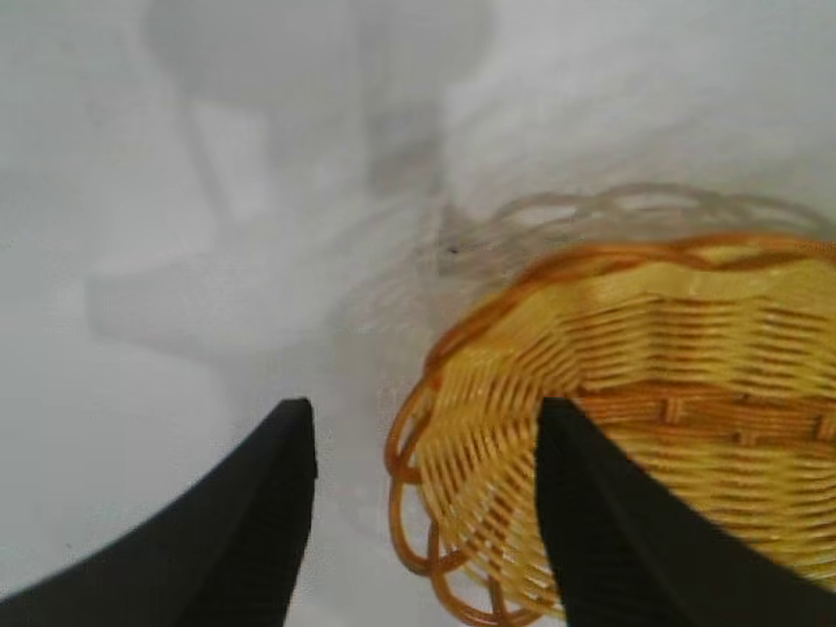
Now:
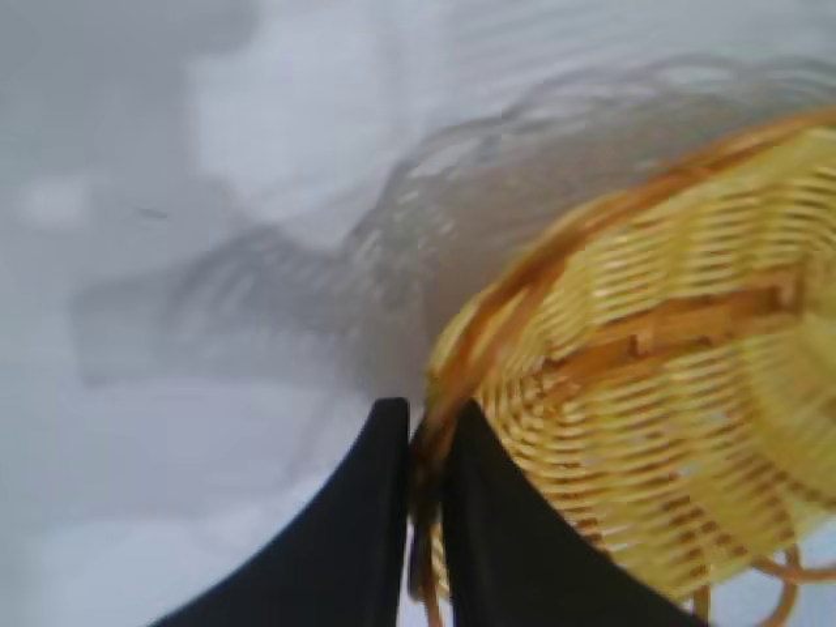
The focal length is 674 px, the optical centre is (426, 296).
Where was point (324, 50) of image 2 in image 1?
[548, 114]
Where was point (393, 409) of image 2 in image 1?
on the gripper
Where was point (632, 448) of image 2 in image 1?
out of view
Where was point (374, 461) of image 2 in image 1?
on the gripper
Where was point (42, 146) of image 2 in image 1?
[370, 216]
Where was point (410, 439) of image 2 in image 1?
on the gripper
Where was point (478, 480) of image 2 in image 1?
on the gripper
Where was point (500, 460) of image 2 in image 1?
on the gripper
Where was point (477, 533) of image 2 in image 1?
on the gripper
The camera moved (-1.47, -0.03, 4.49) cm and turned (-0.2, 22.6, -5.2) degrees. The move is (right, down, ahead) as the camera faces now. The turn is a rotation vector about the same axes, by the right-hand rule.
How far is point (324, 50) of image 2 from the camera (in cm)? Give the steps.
Same point in image 1: (548, 114)
Lens distortion: small
With the camera's turn undone = (548, 114) rotated by (0.2, -22.6, 5.2) degrees = (295, 111)
Shift in y = 111 - 50 = 61 px
Pixels from centre = 111 - 296 = -185 px
Depth = (focal length · move down - pixels from centre · move ahead) / shift = (674 · (-0.03) - (-185) · 4.49) / 61 = (-20.22 - (-830.65)) / 61 = 810.43 / 61 = 13.3 cm
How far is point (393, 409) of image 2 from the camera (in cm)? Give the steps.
Same point in image 1: it moves with the camera, so can't triangulate
Depth ≈ 11.5 cm
